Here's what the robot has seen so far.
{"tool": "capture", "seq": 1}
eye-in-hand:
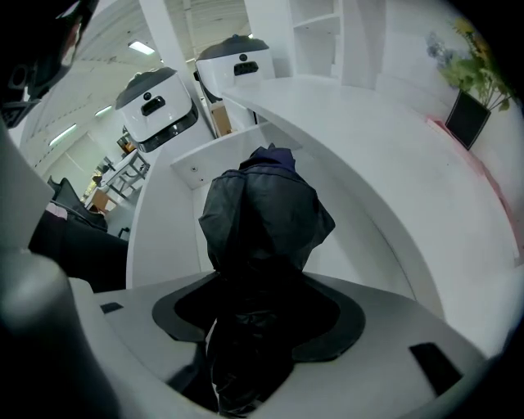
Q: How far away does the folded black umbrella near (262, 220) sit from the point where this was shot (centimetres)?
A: About 8.5 centimetres.
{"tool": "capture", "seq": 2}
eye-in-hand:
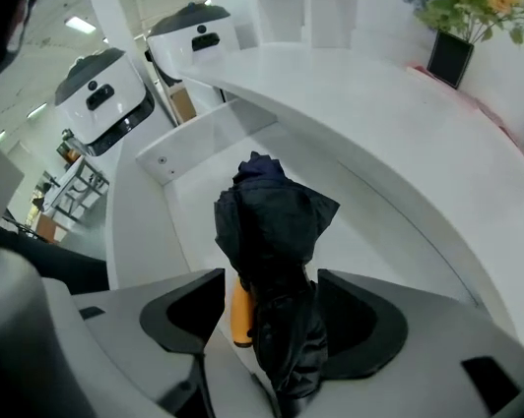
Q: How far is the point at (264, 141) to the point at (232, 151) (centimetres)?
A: Around 6.9 centimetres, point to point.
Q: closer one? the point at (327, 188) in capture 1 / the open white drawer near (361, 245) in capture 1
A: The open white drawer near (361, 245) in capture 1 is nearer.
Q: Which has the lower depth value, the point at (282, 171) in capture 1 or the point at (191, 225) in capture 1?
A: Going with the point at (282, 171) in capture 1.
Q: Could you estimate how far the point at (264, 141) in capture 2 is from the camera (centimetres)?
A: The point at (264, 141) in capture 2 sits about 29.1 centimetres away.
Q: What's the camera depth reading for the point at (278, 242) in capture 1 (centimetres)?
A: Its depth is about 8.6 centimetres.
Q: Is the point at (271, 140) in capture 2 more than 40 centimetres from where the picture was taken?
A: no
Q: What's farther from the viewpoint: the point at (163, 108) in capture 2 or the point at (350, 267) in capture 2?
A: The point at (163, 108) in capture 2 is further away.
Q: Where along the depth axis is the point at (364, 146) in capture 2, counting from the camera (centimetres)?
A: Depth: 8.5 centimetres.
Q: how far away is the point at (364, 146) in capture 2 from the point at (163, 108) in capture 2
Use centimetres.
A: Roughly 120.7 centimetres in a straight line.
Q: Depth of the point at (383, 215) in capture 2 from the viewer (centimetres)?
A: 18.9 centimetres.
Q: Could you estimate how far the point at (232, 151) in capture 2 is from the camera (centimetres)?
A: Looks like 28.5 centimetres.
